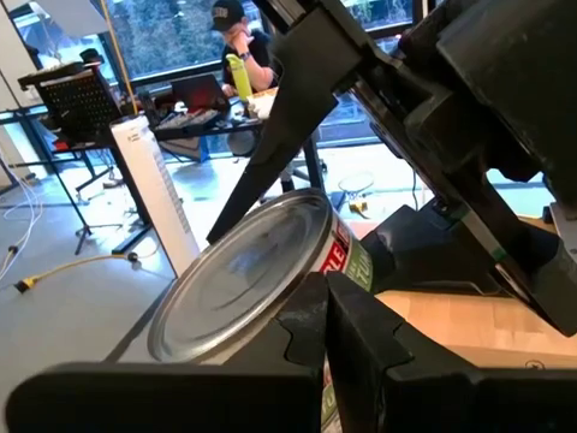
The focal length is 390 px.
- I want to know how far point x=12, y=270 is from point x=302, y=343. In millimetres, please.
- around 3171 millimetres
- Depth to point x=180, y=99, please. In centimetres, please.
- around 209.3 centimetres
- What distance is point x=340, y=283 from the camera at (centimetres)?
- around 9.4 centimetres
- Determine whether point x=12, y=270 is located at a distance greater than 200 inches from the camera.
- no
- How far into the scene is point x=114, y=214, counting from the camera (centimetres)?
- around 298.0 centimetres
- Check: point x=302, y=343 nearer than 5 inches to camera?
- yes
